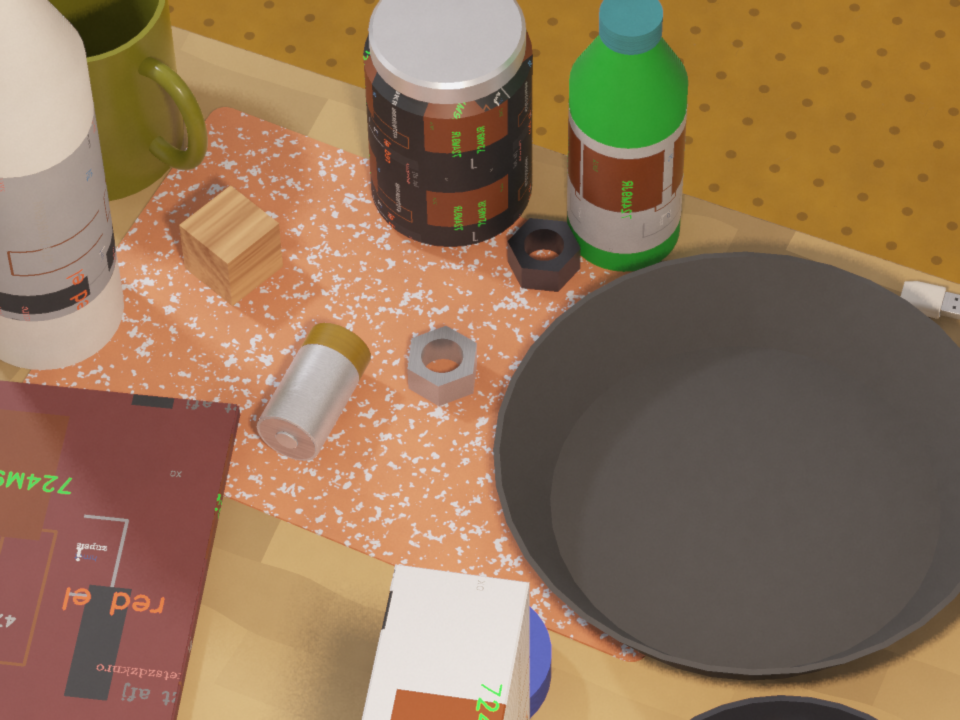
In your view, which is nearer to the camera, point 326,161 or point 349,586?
point 349,586

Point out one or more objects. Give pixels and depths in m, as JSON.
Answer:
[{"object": "nut", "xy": [543, 240], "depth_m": 1.744}, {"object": "battery", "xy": [314, 391], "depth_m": 1.660}]

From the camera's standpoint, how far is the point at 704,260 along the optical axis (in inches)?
66.49

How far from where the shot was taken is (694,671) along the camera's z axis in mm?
1588

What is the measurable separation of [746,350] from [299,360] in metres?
0.221

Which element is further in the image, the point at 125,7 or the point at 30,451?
the point at 125,7

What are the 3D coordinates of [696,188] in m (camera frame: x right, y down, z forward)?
(0.187, -0.148, 2.987)

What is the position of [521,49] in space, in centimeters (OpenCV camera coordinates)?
(2.0, -14.9, 166.5)

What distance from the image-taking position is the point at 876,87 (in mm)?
3052

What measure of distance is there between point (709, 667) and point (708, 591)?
3.06 inches

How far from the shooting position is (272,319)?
5.662 feet

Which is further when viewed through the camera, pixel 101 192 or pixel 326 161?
pixel 326 161

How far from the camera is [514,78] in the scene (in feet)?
5.488

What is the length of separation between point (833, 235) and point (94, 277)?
1373 mm

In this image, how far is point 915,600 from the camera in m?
1.611

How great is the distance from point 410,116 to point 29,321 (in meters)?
0.209

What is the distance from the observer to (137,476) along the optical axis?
1.660 meters

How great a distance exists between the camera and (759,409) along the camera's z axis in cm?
168.5
